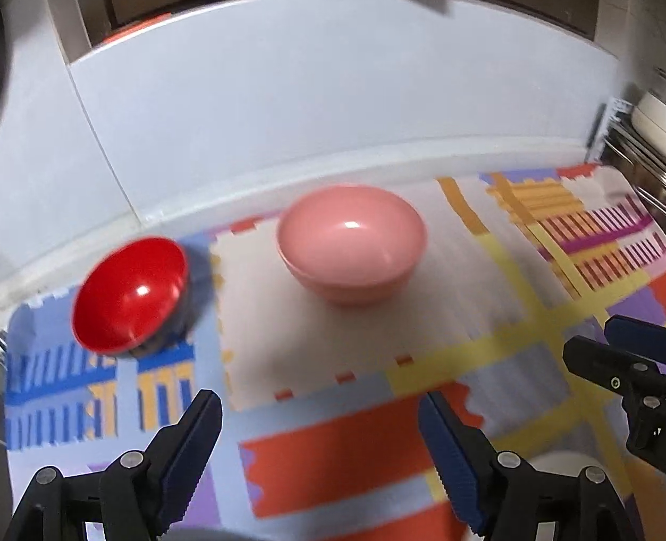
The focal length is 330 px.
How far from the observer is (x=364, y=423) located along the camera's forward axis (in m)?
0.21

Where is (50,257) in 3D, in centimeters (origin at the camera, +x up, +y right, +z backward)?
(2.8, -33.2, -27.9)

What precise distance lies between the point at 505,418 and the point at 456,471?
169mm

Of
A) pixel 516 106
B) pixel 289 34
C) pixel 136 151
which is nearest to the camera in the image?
pixel 289 34

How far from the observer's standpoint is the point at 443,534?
15.0 cm

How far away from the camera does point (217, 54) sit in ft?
0.72

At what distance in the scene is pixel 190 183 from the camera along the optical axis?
0.991 feet

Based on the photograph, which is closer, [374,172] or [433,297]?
[433,297]

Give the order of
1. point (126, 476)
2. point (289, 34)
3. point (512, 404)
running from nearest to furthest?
point (126, 476), point (512, 404), point (289, 34)

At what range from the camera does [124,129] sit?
0.766 feet

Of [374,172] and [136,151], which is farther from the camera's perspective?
[374,172]

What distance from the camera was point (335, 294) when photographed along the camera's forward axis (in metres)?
0.24

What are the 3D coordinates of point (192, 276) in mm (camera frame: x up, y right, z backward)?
(-3, -138, -301)

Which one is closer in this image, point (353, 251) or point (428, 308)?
point (428, 308)

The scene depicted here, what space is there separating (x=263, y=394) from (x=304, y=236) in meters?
0.14

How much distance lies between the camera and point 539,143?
392 millimetres

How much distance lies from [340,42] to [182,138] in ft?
0.56

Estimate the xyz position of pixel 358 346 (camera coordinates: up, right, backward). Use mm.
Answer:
(-59, 20, -248)

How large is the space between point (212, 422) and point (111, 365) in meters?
0.22

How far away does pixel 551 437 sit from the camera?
184 millimetres

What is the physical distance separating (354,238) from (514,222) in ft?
0.65

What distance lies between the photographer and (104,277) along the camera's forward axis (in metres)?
0.24

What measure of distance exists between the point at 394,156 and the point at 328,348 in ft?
0.75
